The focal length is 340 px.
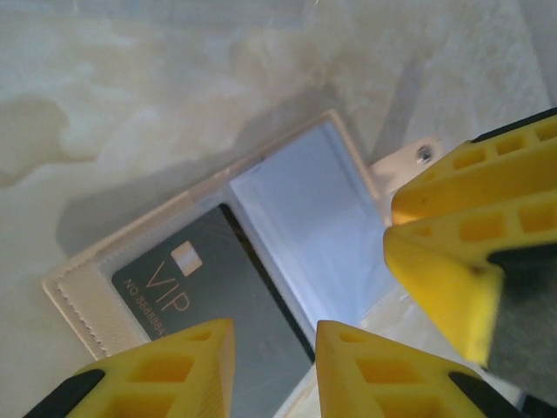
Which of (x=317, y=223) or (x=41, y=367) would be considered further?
(x=317, y=223)

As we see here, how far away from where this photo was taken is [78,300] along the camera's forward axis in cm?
11.4

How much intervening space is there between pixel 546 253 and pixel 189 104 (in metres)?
0.134

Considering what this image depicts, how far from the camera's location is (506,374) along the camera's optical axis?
0.276ft

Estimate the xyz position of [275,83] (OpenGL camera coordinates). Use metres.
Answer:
(0.001, 0.067, -0.179)

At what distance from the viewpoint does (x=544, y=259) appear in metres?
0.066

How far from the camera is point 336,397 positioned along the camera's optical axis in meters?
0.068

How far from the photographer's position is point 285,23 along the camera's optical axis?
0.625 feet

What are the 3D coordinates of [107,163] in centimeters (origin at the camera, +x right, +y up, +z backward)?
(-6.1, 1.8, -12.6)

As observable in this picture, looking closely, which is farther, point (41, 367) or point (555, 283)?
point (41, 367)

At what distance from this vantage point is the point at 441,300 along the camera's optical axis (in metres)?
0.089

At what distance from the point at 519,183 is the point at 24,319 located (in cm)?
15.7

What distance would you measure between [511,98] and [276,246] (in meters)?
0.367

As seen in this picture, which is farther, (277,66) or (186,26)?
(277,66)

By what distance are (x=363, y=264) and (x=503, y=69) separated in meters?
0.334

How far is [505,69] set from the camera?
0.378 metres

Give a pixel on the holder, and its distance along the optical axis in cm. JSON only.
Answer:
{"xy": [77, 286], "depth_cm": 11.4}

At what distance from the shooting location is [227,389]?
0.272 ft
